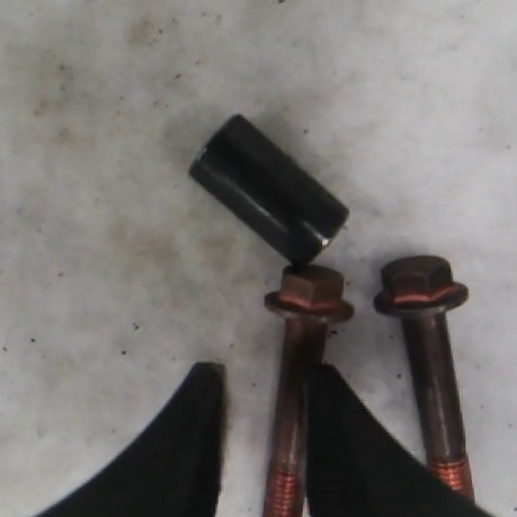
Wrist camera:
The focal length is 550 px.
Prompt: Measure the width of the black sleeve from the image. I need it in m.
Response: 0.018 m

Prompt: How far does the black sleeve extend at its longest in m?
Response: 0.035 m

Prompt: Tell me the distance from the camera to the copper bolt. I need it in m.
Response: 0.122 m

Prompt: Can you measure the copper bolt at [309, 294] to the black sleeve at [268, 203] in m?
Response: 0.022 m

